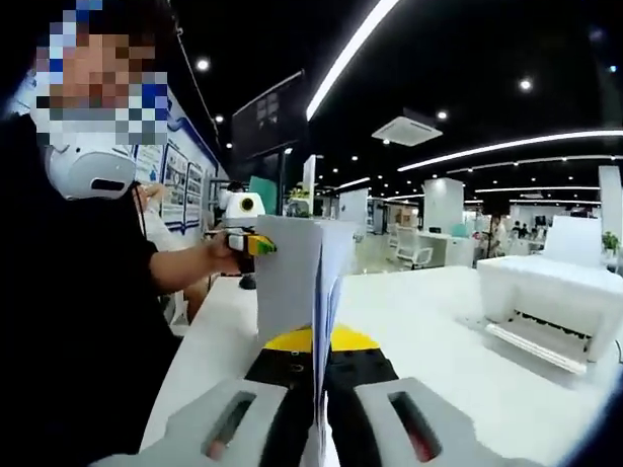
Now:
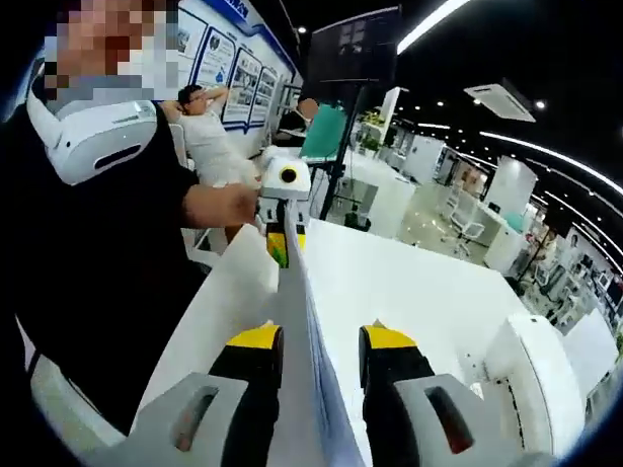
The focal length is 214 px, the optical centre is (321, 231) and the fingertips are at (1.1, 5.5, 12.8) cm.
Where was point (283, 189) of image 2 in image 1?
[244, 218]
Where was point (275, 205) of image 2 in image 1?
[240, 233]
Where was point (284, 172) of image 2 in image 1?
[243, 202]
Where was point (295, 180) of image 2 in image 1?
[253, 207]
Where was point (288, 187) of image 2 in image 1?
[248, 215]
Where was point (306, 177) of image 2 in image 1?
[261, 205]
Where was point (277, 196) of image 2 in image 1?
[240, 224]
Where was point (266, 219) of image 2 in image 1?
[236, 246]
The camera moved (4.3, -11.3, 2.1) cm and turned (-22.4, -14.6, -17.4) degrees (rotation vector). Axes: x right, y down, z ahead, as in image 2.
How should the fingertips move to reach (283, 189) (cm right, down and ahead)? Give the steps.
Same point in image 1: (244, 218)
Lens distortion: small
With the camera's turn undone = (244, 218) rotated by (22.4, 14.6, 17.4) degrees = (317, 115)
Shift in y = 115 - 189 = -74 px
Pixels from centre = 115 - 231 = -116 px
Depth = (focal length * move down - pixels from centre * move ahead) / shift = (214 * (-11.3) - (-116) * 2.1) / (-74) = (-2418.2 - (-243.6)) / (-74) = -2174.6 / (-74) = 29.4 cm
Right of the camera: about -5.4 cm
Down from the camera: about -5.9 cm
From the fingertips = (right, down, depth) - fingertips = (-5.4, -5.9, 29.4) - (1.1, 5.5, 12.8) = (-6.5, -11.4, 16.6) cm
Would the fingertips close on that exact spot? no
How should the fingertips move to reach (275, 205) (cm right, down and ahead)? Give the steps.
Same point in image 1: (240, 233)
Lens distortion: small
With the camera's turn undone = (240, 233) rotated by (22.4, 14.6, 17.4) degrees = (309, 131)
Shift in y = 131 - 205 = -74 px
Pixels from centre = 131 - 231 = -100 px
Depth = (focal length * move down - pixels from centre * move ahead) / shift = (214 * (-11.3) - (-100) * 2.1) / (-74) = (-2418.2 - (-210)) / (-74) = -2208.2 / (-74) = 29.8 cm
Right of the camera: about -6.6 cm
Down from the camera: about -3.8 cm
From the fingertips = (right, down, depth) - fingertips = (-6.6, -3.8, 29.8) - (1.1, 5.5, 12.8) = (-7.7, -9.3, 17.0) cm
Would the fingertips close on that exact spot? no
